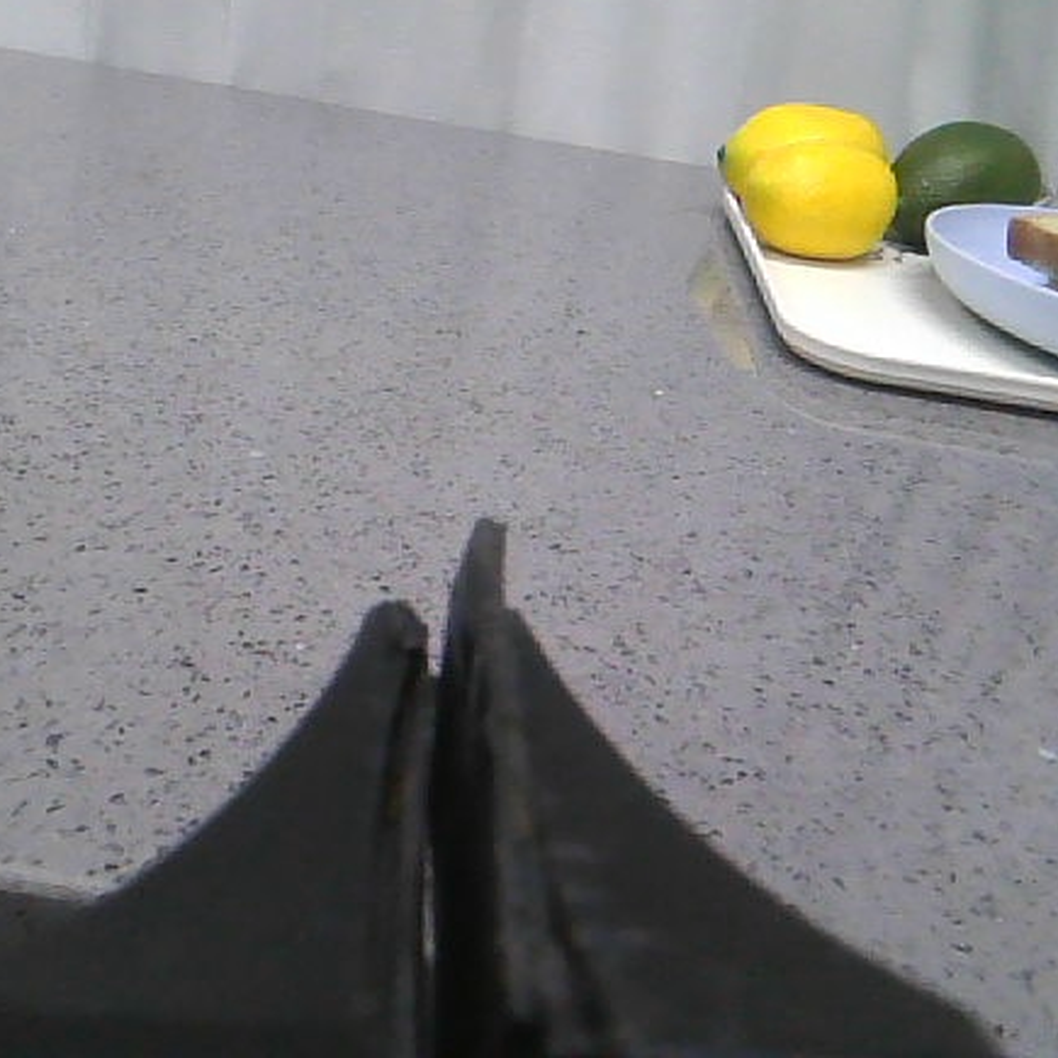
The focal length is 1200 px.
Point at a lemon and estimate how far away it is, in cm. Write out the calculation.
Location: (820, 200)
Endpoints: (743, 200), (896, 200)
Apparent size = 896 - 743 = 153 px
Actual size ≈ 6.8 cm
Distance = focal length * actual size / apparent size = 1200 * 6.8 / 153 = 53.3 cm
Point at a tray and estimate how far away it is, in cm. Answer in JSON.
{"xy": [874, 317], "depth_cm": 50.5}
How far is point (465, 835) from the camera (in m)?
0.091
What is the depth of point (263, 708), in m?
0.233
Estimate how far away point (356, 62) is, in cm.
74.5
